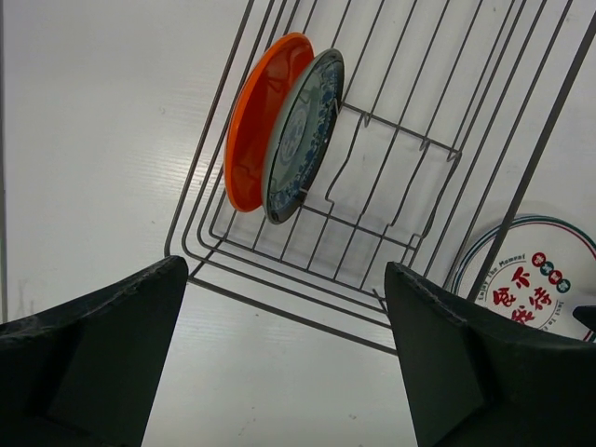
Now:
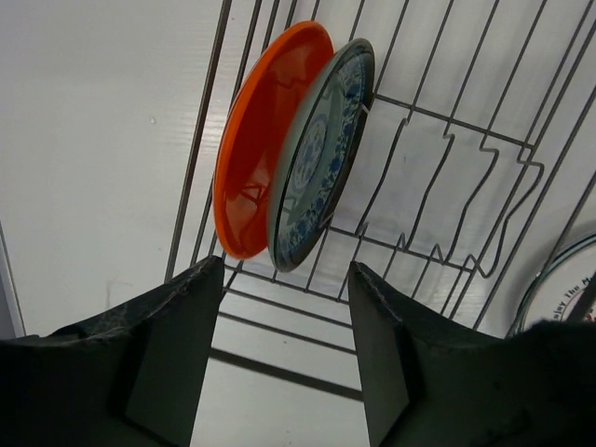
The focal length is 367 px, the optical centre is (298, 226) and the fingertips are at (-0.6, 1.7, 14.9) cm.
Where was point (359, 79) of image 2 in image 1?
[332, 87]
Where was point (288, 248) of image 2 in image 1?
[274, 208]
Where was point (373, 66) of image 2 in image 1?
[343, 76]
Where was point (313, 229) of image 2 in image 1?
[293, 199]
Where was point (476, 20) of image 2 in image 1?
[416, 57]
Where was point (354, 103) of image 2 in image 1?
[327, 107]
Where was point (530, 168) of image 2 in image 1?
[455, 169]
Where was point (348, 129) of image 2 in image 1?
[321, 128]
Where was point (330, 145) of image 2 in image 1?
[307, 139]
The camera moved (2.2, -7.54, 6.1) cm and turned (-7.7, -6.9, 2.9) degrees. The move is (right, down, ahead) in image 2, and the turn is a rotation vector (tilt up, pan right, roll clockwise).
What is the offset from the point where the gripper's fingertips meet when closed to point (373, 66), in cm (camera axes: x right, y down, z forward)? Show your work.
In image 1: (343, 76)
Lens distortion: small
With the camera's turn undone = (343, 76) rotated by (7.7, 6.9, -2.9) degrees = (384, 7)
Shift in y = 7 - 66 = -59 px
Pixels from centre = 7 - 226 = -219 px
Depth = (focal length * move down - pixels from centre * move ahead) / shift = (367 * (-7.54) - (-219) * 6.1) / (-59) = (-2767.18 - (-1335.9)) / (-59) = -1431.28 / (-59) = 24.3 cm
Right of the camera ~ 5.0 cm
Down from the camera ~ -10.7 cm
Offset = (right, down, depth) - fingertips = (5.0, -10.7, 24.3) - (-0.6, 1.7, 14.9) = (5.6, -12.4, 9.4) cm
Between the fingers? no
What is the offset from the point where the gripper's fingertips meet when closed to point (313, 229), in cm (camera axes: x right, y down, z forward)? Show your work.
In image 1: (293, 199)
Lens distortion: small
With the camera's turn undone = (293, 199) rotated by (7.7, 6.9, -2.9) degrees = (335, 147)
Shift in y = 147 - 229 = -82 px
Pixels from centre = 147 - 226 = -79 px
Depth = (focal length * move down - pixels from centre * move ahead) / shift = (367 * (-7.54) - (-79) * 6.1) / (-82) = (-2767.18 - (-481.9)) / (-82) = -2285.28 / (-82) = 27.9 cm
Right of the camera = (x - centre x) * depth / focal length = (313 - 298) * 27.9 / 367 = 1.1 cm
Down from the camera = (y - centre y) * depth / focal length = (229 - 226) * 27.9 / 367 = 0.2 cm
Offset = (right, down, depth) - fingertips = (1.1, 0.2, 27.9) - (-0.6, 1.7, 14.9) = (1.7, -1.5, 13.0) cm
Between the fingers? no
